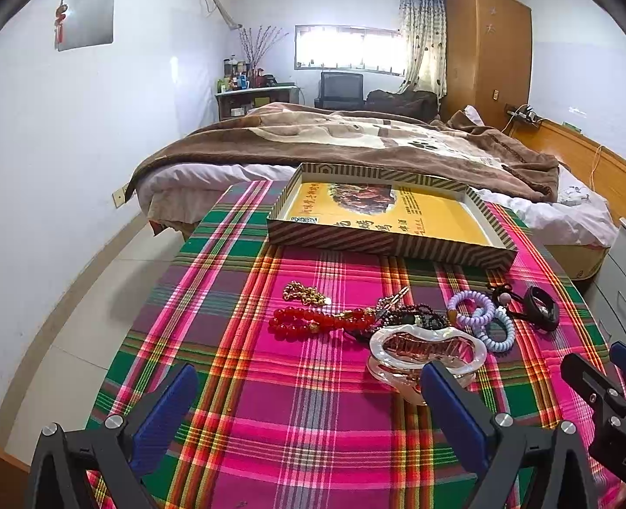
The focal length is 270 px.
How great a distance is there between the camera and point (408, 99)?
7.043ft

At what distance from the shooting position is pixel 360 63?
7.460ft

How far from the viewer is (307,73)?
2327 millimetres

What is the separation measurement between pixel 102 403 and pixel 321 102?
2807 millimetres

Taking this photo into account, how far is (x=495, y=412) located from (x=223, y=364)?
225 millimetres

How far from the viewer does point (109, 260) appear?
3.733ft

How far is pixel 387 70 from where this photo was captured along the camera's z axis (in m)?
2.26

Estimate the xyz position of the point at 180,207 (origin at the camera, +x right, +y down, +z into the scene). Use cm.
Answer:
(-37.6, -14.3, 69.3)

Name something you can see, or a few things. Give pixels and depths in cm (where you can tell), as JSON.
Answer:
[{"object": "striped tray", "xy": [384, 241], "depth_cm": 29.6}, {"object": "plaid cloth", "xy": [305, 416], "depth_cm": 15.9}, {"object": "gold chain", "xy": [305, 293]}]

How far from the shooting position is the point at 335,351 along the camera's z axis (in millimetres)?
205

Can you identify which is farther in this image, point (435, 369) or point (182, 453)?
point (182, 453)

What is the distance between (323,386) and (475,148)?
165.2 centimetres

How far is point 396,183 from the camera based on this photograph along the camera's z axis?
0.48m

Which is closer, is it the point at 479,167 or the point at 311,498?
the point at 311,498

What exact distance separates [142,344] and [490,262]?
39.8 cm

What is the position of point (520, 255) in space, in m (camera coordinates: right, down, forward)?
(0.321, -0.008, 0.326)

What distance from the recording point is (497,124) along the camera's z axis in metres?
1.62

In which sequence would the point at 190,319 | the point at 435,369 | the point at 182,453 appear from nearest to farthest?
the point at 435,369 < the point at 182,453 < the point at 190,319
